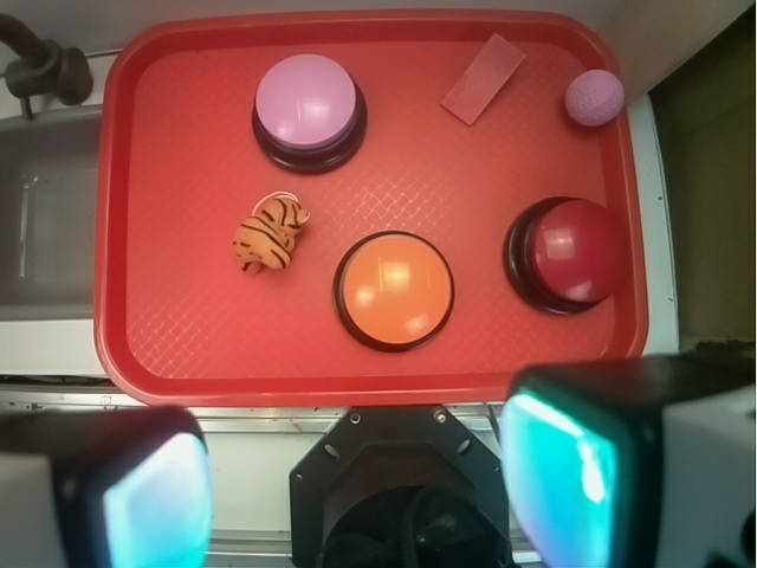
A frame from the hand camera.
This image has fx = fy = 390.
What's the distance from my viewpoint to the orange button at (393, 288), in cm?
27.1 cm
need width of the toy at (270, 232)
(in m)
0.039 m
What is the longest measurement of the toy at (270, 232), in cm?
6.4 cm
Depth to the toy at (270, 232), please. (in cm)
27.0 cm
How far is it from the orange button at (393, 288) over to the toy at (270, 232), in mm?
93 mm
